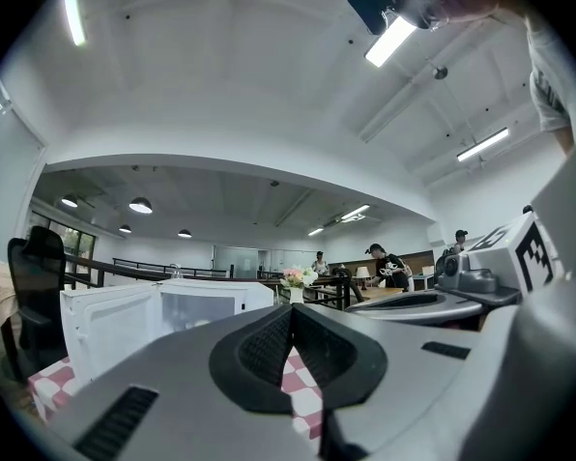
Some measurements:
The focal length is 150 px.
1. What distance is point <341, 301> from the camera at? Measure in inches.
62.3 in
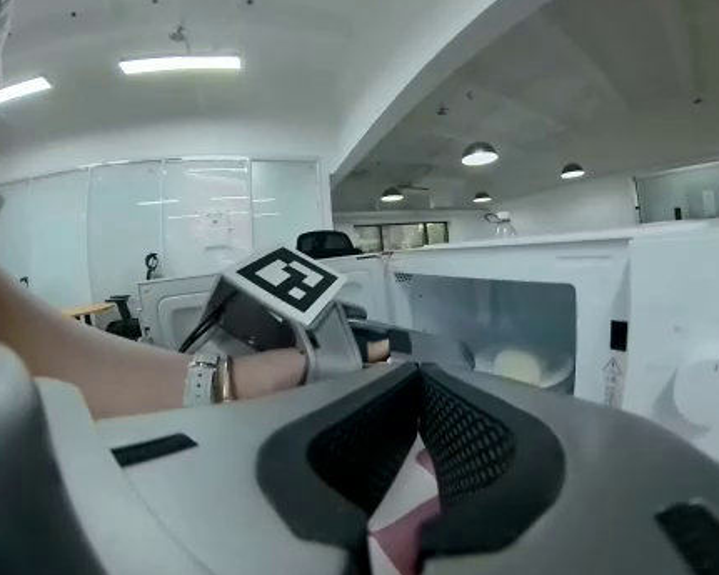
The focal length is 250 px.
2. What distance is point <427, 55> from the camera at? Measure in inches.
45.0 in
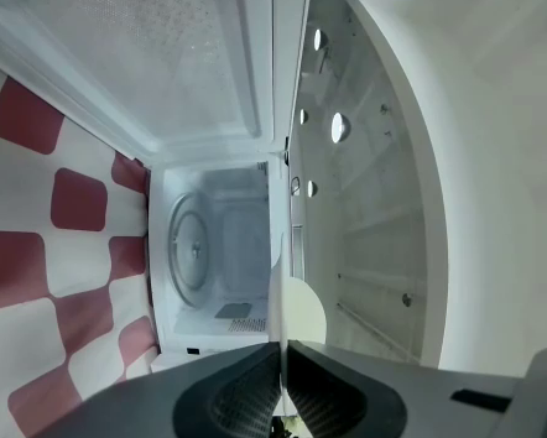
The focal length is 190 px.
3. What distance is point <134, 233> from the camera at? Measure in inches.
10.4 in
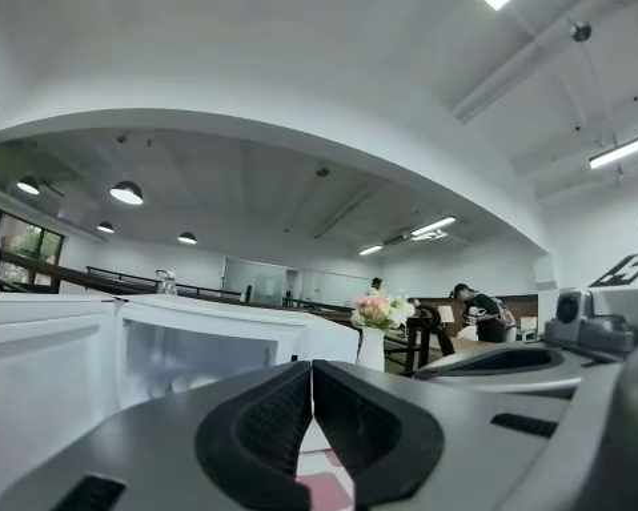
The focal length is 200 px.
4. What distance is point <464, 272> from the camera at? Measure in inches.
168.2 in
